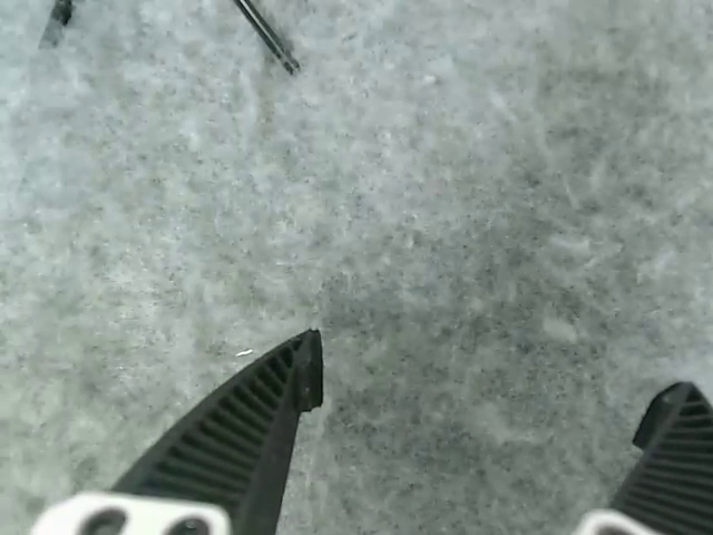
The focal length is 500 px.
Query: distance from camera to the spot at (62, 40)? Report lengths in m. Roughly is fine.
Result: 0.15 metres from the camera.
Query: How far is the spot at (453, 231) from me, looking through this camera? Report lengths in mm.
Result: It's 139 millimetres away.
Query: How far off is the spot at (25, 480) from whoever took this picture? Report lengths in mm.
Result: Maybe 138 millimetres.
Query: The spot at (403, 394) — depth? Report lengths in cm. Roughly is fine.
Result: About 13 centimetres.
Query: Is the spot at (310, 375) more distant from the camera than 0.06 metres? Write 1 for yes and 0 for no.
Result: 1
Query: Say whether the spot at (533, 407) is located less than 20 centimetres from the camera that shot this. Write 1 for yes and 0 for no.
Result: 1
